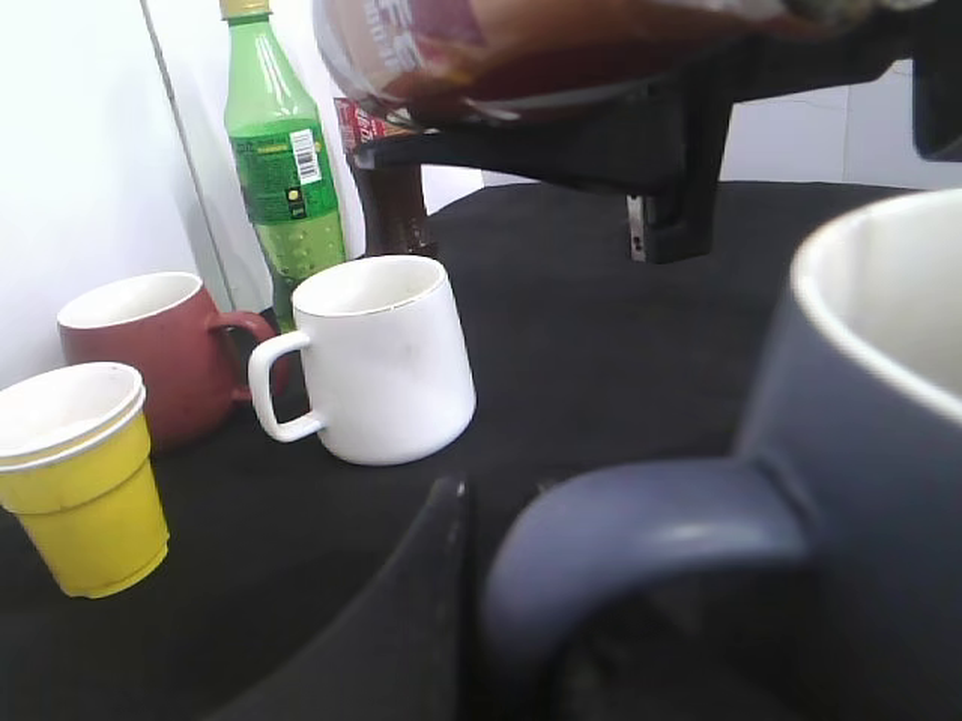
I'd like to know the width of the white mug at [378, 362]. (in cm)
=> 11.1cm
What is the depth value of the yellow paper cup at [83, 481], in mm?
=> 295mm
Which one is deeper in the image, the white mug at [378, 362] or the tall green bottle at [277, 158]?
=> the tall green bottle
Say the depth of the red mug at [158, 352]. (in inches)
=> 15.8in
